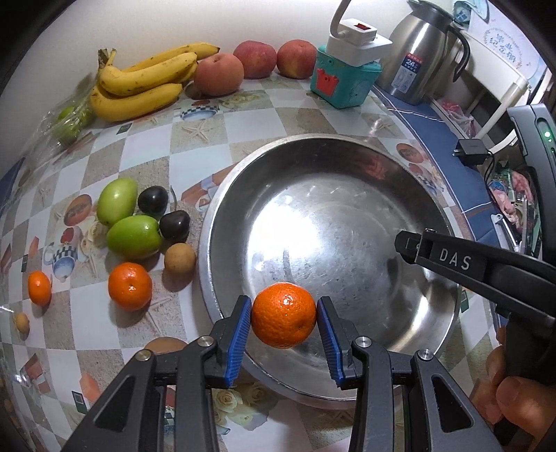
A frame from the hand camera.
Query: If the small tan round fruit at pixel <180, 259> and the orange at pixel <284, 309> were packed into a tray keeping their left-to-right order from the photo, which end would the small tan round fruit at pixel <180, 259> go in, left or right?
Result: left
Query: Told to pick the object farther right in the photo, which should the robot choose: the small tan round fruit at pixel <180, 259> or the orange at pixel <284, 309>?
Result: the orange
